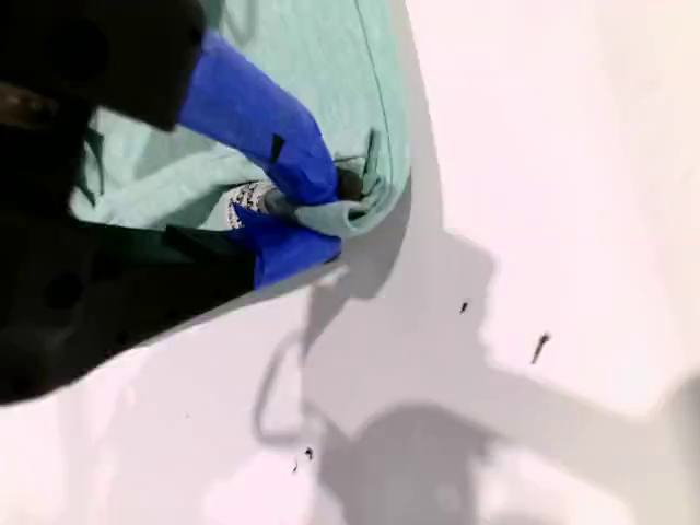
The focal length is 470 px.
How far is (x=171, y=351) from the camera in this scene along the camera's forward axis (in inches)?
6.60

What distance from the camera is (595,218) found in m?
0.088

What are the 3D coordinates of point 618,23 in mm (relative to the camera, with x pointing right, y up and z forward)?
(43, 45, 86)

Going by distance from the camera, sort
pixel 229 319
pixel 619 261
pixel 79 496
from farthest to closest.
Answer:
pixel 79 496, pixel 229 319, pixel 619 261

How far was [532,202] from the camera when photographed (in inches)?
3.73

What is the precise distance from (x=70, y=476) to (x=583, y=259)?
23.9cm

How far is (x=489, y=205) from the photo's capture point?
0.100 meters

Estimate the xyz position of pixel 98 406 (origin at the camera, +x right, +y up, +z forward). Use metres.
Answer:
(-0.112, -0.069, 0.197)

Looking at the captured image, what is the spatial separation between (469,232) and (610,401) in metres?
0.044

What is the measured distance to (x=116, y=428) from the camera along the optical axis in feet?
0.624

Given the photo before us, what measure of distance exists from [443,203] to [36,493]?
262mm

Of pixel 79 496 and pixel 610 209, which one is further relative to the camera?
pixel 79 496

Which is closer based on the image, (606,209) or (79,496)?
(606,209)

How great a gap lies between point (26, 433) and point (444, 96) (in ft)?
0.872

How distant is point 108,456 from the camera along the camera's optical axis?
19.5 centimetres

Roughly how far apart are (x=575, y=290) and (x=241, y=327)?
3.90 inches

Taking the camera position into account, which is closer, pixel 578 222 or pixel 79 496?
pixel 578 222

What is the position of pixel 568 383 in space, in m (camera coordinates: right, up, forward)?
(0.037, -0.028, 0.092)

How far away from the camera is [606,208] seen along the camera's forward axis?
0.087 metres

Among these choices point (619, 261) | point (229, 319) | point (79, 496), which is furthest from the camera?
point (79, 496)

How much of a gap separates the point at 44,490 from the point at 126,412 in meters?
0.094

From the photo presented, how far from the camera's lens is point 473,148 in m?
0.101

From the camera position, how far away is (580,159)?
8.9cm
